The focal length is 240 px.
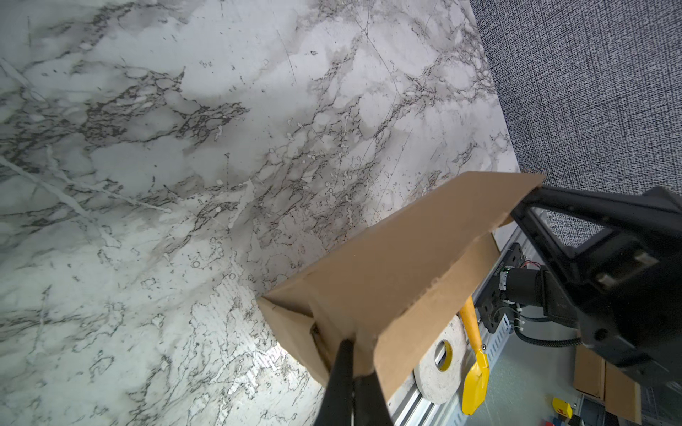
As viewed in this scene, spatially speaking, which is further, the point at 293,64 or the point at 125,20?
the point at 293,64

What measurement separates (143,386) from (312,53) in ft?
1.12

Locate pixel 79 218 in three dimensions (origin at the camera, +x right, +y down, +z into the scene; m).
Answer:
(-0.192, 0.000, 0.169)

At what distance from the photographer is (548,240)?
15.8 cm

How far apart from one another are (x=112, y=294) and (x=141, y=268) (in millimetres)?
23

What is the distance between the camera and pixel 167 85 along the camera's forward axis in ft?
0.67

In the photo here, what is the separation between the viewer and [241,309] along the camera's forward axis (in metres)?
0.22

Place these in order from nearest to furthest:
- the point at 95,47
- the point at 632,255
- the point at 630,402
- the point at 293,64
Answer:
1. the point at 632,255
2. the point at 95,47
3. the point at 293,64
4. the point at 630,402

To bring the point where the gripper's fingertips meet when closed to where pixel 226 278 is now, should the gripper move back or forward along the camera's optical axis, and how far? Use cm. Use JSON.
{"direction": "forward", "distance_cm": 12.2}

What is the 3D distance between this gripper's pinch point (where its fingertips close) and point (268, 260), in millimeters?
166

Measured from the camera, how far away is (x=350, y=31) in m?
0.32

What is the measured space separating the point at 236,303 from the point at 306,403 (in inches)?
4.93

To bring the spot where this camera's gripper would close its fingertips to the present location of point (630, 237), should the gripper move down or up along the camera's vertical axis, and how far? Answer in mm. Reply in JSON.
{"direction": "up", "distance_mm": 41}

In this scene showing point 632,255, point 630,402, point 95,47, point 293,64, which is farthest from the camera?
point 630,402

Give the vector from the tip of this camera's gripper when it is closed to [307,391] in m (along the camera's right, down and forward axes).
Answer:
(-0.045, 0.118, 0.155)

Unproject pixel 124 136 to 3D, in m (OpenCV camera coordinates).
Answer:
(-0.176, -0.060, 0.185)

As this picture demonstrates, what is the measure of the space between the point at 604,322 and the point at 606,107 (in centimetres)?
58.7

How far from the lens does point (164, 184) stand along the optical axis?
197 millimetres

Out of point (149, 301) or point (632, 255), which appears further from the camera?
point (149, 301)

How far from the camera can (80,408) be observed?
0.16 metres

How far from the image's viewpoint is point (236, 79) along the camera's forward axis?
235 millimetres

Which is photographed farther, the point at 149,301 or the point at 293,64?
the point at 293,64

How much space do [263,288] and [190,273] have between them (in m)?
0.06

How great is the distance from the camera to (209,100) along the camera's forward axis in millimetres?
220

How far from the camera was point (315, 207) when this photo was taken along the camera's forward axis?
0.891 ft

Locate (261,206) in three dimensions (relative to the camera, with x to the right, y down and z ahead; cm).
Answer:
(-8.9, -1.2, 23.8)

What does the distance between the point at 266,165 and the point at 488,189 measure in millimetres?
200
